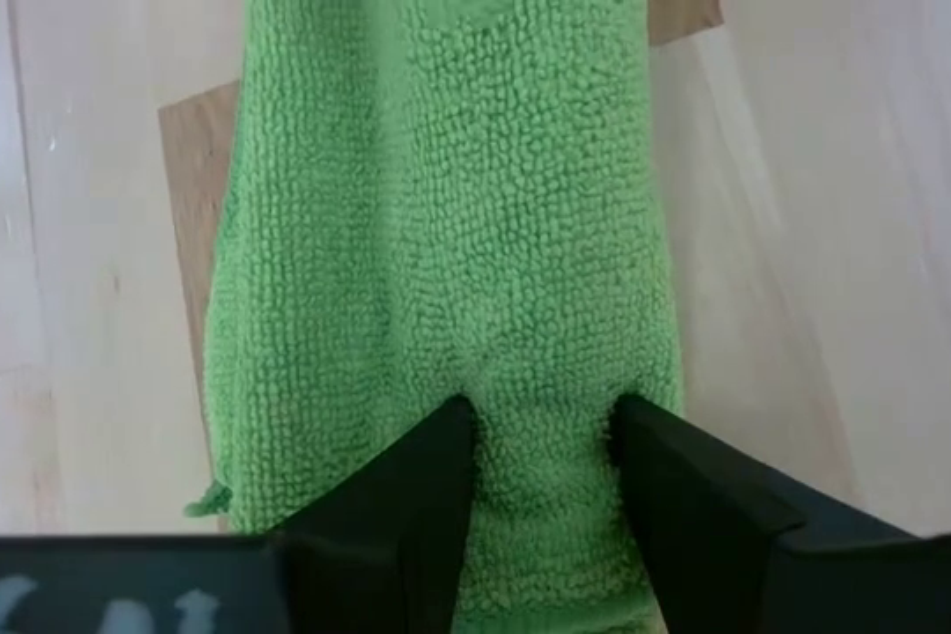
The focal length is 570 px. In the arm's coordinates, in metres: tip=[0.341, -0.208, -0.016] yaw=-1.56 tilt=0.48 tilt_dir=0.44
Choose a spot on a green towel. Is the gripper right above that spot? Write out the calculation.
Green towel: pixel (442, 266)
Spot straight below the gripper: (541, 422)
Error right in the image: about -0.015 m
Error up in the image: about 0.029 m
Image right, in the arm's axes = (cos(yaw), sin(yaw)) = (cos(-1.56), sin(-1.56)) = (0.011, -1.000)
Image up, in the arm's axes = (-sin(yaw), cos(yaw)) = (1.000, 0.011)
Move = error right * image right + error up * image up = -0.015 * (0.011, -1.000) + 0.029 * (1.000, 0.011) = (0.029, 0.015) m
Goal = tip + move = (0.341, -0.208) + (0.029, 0.015) = (0.370, -0.193) m
Distance to move = sqrt(0.029^2 + 0.015^2) = 0.033 m
Lined up (within 0.02 m)? 0.033 >= 0.02, so no
